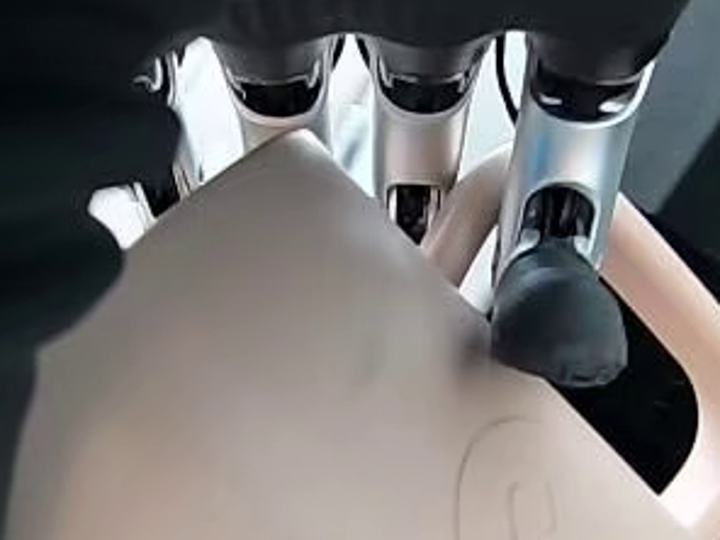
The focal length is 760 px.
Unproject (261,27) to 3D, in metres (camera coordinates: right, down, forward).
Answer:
(-0.010, -0.024, 0.081)

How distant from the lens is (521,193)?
0.362 feet

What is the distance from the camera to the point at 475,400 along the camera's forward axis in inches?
3.59

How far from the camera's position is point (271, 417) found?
3.29 inches

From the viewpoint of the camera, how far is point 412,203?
15.3cm

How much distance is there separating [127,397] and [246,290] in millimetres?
17

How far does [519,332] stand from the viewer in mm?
86

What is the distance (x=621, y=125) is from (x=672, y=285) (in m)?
0.03

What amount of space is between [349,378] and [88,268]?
36mm

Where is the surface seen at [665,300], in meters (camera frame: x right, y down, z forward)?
(0.049, 0.005, 0.124)

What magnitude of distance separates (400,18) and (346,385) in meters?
0.04

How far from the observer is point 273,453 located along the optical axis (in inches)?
3.27

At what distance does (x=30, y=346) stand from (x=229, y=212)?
3.1 cm

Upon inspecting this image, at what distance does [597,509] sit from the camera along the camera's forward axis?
9.5cm

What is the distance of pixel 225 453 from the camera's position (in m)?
0.08

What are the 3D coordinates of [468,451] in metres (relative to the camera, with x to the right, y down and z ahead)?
(0.013, 0.022, 0.090)

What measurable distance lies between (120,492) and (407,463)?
3.2 centimetres

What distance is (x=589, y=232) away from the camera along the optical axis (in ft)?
0.35
